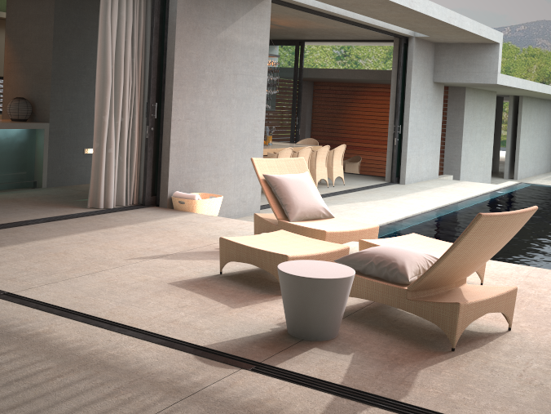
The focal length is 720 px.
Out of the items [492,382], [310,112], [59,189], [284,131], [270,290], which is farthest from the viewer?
[310,112]

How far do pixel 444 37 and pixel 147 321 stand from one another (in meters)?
12.5

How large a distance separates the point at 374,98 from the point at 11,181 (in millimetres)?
13294

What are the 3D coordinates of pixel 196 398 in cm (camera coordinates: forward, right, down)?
(341, -36, 87)

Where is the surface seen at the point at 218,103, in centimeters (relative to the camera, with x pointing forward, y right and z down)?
(960, -76, -139)

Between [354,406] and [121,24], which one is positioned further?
[121,24]

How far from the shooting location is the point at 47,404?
128 inches

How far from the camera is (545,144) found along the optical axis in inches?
1164

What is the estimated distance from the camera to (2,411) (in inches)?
125

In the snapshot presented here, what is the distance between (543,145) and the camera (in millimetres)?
29159

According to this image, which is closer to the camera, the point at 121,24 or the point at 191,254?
the point at 191,254

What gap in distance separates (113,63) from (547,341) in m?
5.76

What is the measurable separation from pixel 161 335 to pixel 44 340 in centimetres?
64

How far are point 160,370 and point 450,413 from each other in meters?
1.42

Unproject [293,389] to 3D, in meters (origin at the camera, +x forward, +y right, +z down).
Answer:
(3.59, 0.09, 0.87)

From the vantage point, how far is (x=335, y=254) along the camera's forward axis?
18.4 ft

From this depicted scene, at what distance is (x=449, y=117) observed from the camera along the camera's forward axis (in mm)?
19564

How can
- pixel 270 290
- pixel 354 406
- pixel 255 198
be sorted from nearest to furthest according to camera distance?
pixel 354 406 < pixel 270 290 < pixel 255 198

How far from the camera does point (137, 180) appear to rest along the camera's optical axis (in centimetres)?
896

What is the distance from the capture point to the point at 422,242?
6158 millimetres

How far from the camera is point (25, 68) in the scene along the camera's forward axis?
33.0 feet

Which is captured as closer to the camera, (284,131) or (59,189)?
(59,189)

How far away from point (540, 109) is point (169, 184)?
74.6ft
